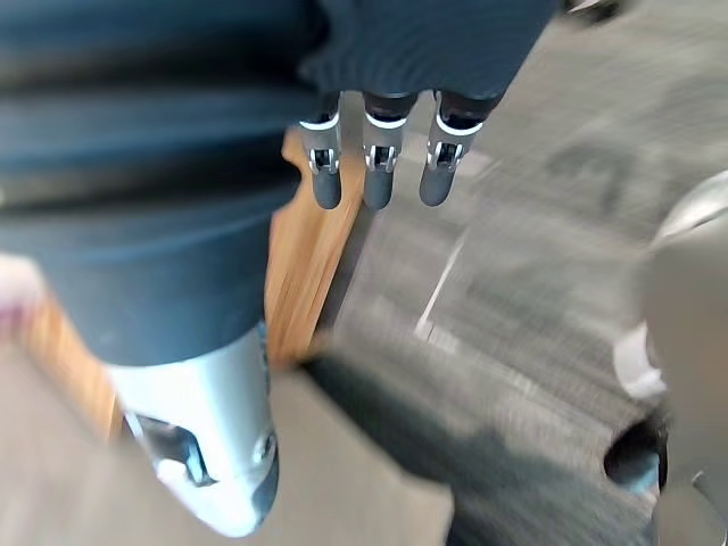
[request] From the point at <512, 370>, how far is the point at <466, 237>, in mm? A rough figure will do.
[reply] 239 millimeters
[request] Check which of the point at <594, 414> and the point at <447, 349> is farther from the camera.
[reply] The point at <447, 349>
[request] What's the camera depth reading for the point at <585, 24>, in mm? A rough figure will do.
[reply] 482 millimeters
[request] The point at <466, 237> is how far from the camera, in mm? A rough figure will do.
[reply] 606 millimeters
[request] camera to the point at <565, 303> distance pls
I need it in mm. A rough figure will do.
[reply] 525 millimeters
[request] Camera-to-point at <404, 304> range, in mm? A rough figure will do.
[reply] 687 millimeters
[request] Along the viewing direction, how far away is the point at <512, 370>, in mm? A rough figure will do.
[reply] 574 millimeters
